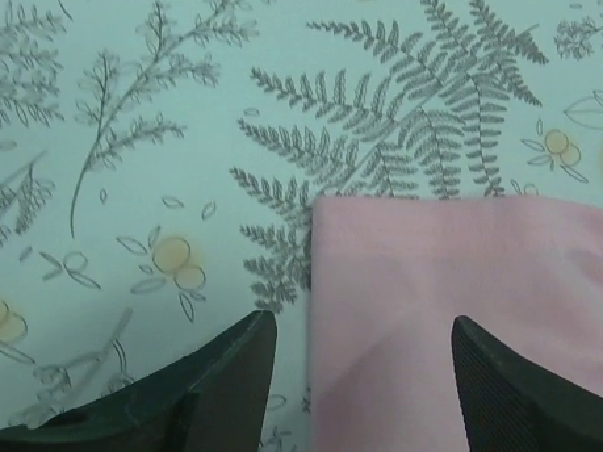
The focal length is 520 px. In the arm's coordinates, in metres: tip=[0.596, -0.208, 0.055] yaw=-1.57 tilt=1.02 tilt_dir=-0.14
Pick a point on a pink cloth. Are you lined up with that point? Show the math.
Pink cloth: at (551, 273)
Going straight down, the gripper lands at: (337, 325)
Offset right in the image ~ 0.085 m
Offset up in the image ~ 0.021 m
Image right, in the arm's axes = (cos(yaw), sin(yaw)) = (cos(-1.57), sin(-1.57)) = (0.001, -1.000)
Image up, in the arm's axes = (-sin(yaw), cos(yaw)) = (1.000, 0.001)
Move = offset right * image right + offset up * image up = 0.085 * (0.001, -1.000) + 0.021 * (1.000, 0.001) = (0.021, -0.085) m
Goal = tip + move = (0.596, -0.208) + (0.021, -0.085) = (0.617, -0.293) m
Distance to move = sqrt(0.021**2 + (-0.085)**2) = 0.088 m
Lined up (within 0.02 m)? 0.088 >= 0.02, so no
